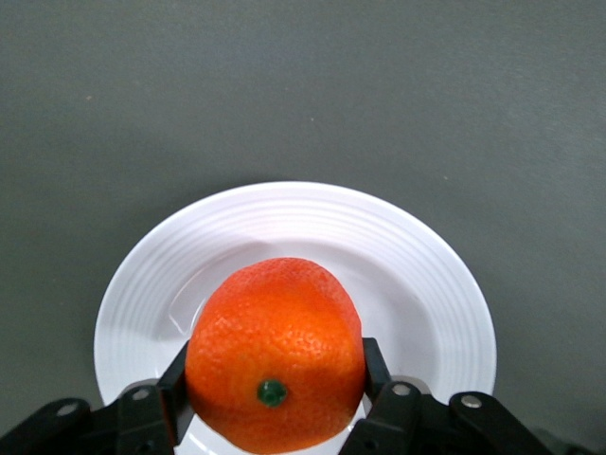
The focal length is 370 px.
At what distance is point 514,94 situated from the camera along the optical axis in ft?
0.616

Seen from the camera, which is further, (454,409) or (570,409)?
(570,409)

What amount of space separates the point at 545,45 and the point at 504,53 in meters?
0.020

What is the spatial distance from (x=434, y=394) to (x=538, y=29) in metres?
0.201

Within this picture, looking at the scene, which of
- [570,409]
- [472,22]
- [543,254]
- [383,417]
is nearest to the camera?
[383,417]

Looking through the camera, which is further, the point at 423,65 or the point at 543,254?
the point at 543,254

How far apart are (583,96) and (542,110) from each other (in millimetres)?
21

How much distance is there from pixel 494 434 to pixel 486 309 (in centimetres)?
11.4

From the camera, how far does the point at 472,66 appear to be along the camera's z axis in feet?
0.605

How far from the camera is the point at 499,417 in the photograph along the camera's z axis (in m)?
0.098

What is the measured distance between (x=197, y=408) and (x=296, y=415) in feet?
0.112

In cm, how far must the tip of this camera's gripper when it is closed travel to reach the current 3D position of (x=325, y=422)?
4.7

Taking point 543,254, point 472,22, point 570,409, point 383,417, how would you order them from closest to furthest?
point 383,417 → point 472,22 → point 543,254 → point 570,409

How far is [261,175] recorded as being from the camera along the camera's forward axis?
202mm

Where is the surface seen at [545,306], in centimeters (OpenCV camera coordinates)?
(14.6, 4.6, 22.1)

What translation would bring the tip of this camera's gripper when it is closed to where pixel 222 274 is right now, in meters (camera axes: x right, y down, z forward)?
(-0.036, -0.038, 0.039)

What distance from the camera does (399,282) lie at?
19.5 cm

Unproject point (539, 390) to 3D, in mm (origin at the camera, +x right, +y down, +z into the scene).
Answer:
(153, 104, 238)

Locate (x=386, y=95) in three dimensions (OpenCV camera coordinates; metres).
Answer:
(0.042, -0.070, 0.189)

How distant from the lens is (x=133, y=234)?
21.6 centimetres

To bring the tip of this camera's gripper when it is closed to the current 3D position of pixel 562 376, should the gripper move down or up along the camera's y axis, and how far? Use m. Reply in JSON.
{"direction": "down", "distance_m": 0.032}

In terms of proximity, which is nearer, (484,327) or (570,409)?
(484,327)

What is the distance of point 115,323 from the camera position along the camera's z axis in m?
0.204

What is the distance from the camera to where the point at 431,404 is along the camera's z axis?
0.111 meters

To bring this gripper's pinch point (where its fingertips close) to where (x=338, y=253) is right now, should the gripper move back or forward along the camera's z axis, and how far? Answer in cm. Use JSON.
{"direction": "forward", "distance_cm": 2.9}

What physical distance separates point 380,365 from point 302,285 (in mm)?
40

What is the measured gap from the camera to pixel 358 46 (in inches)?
7.20
